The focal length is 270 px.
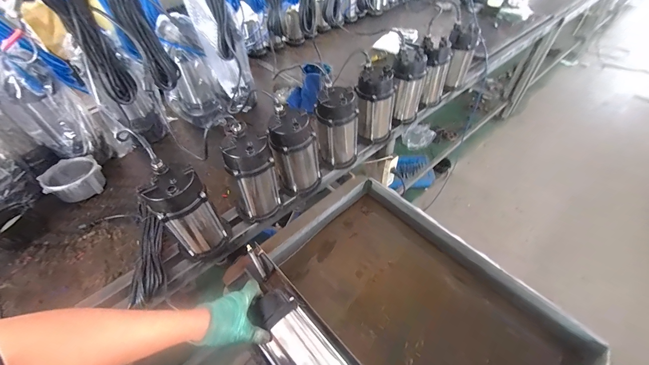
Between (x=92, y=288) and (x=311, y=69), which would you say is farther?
(x=311, y=69)

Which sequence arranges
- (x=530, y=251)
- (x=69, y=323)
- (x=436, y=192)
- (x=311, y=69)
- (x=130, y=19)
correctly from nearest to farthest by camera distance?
(x=69, y=323), (x=130, y=19), (x=311, y=69), (x=530, y=251), (x=436, y=192)

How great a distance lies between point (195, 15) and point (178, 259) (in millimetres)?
732

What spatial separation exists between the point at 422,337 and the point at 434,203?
45.49 inches

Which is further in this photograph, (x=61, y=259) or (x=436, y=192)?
(x=436, y=192)

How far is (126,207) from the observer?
2.832 ft

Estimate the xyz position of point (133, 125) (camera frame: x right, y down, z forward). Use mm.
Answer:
(-715, -213, 1020)

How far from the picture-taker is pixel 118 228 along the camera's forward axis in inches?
32.29

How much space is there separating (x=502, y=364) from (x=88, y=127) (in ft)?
4.75

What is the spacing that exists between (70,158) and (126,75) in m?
0.43

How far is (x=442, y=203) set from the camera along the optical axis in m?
1.89

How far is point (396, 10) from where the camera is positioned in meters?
1.96

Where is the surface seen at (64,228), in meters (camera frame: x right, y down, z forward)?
(-0.796, 0.142, 0.837)

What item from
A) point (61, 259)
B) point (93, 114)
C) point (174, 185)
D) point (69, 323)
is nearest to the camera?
point (69, 323)

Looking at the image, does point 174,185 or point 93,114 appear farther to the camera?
point 93,114

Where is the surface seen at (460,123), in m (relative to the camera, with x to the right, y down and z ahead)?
(1.171, -0.506, 2.347)

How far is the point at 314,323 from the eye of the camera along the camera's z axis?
1.790 feet

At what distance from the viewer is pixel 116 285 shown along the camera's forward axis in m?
0.71

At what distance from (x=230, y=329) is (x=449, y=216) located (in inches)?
65.68

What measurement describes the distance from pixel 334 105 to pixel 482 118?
1.96 metres

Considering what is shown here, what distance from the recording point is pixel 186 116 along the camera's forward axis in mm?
1171

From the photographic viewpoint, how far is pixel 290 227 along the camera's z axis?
2.667ft

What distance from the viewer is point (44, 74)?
816 mm
